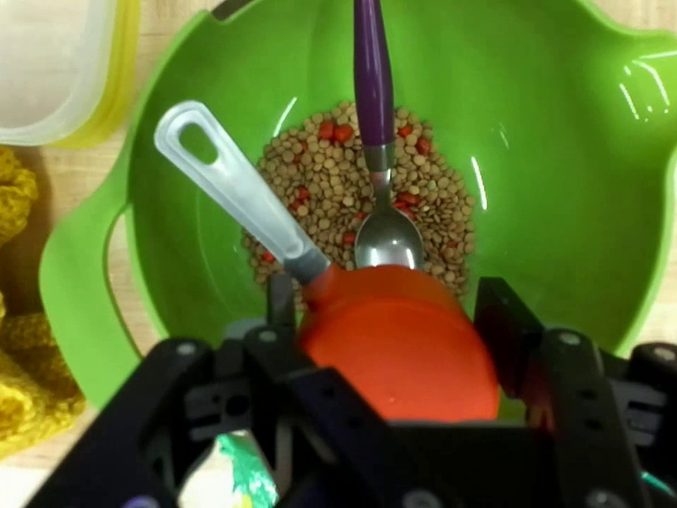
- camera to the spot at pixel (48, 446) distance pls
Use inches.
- approx. 10.5 inches
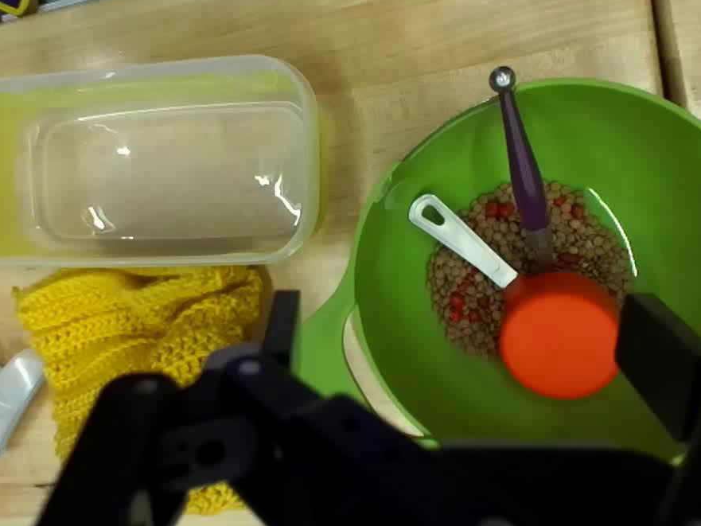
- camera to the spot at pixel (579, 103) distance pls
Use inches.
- approx. 10.8 inches
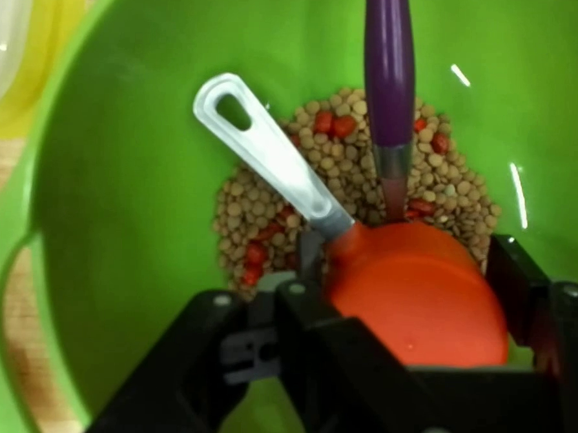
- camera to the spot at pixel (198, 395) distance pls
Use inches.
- approx. 3.8 inches
